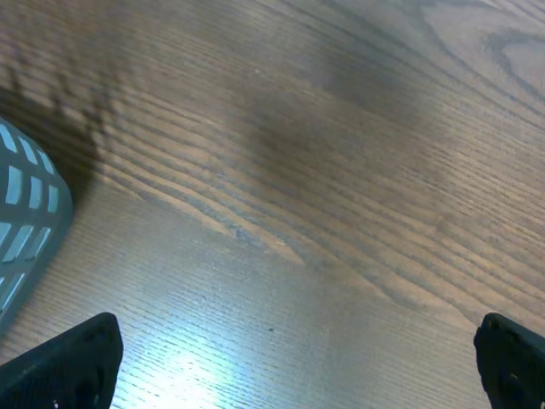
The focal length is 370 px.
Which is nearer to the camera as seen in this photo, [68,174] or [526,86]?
[68,174]

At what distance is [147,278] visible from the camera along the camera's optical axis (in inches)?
11.26

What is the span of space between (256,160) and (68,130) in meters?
0.149

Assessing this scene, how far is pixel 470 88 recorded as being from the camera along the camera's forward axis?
1.044ft

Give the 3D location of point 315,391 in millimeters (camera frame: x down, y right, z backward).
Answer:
(143, 33, -279)

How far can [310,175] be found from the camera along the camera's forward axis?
30.2 cm

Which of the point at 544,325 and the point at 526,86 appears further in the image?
the point at 526,86

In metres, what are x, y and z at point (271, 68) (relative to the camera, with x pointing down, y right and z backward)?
(-0.115, 0.000, -0.313)

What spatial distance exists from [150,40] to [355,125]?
0.609 feet

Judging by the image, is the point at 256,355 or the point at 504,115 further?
the point at 504,115

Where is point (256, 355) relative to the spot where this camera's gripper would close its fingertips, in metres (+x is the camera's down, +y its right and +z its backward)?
(0.081, -0.017, -0.186)

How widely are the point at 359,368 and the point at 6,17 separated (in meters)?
0.398

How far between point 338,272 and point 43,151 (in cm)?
23.9

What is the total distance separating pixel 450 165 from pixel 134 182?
10.30 inches

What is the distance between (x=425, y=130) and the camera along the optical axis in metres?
0.311

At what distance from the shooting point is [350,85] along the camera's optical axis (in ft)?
1.030

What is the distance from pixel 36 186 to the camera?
0.742ft

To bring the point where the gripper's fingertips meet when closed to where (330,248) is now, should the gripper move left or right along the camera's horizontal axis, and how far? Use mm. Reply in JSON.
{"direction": "right", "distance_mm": 42}

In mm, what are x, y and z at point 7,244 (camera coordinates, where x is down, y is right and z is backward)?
(23, -148, -213)

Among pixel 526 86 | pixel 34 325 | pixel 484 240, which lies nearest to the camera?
pixel 34 325

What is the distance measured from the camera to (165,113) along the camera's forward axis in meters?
0.304

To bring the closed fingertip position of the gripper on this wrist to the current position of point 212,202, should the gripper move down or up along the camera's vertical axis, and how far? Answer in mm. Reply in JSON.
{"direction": "up", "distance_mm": 35}

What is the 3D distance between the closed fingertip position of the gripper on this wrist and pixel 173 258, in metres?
0.210

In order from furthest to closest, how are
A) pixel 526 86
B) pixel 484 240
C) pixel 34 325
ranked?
pixel 526 86 > pixel 484 240 > pixel 34 325

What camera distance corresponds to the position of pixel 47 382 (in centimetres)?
7.2

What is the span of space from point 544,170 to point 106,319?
1.187 ft

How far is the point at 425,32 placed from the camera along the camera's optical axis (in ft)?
1.061
